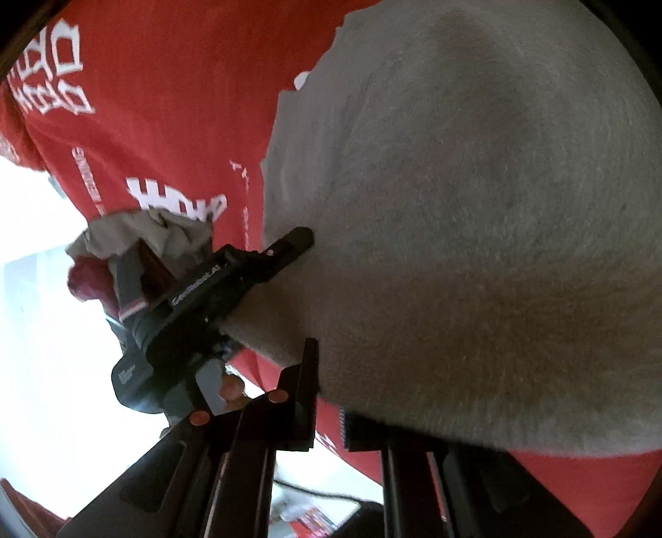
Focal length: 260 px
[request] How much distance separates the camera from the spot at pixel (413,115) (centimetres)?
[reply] 10.3 cm
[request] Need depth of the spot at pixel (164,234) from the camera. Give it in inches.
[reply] 25.4 in
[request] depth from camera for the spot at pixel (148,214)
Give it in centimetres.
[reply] 59.9 cm
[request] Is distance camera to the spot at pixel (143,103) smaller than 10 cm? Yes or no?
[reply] no
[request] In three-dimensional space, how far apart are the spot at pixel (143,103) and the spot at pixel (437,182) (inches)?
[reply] 15.0 in
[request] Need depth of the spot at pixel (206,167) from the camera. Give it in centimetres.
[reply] 42.1 cm
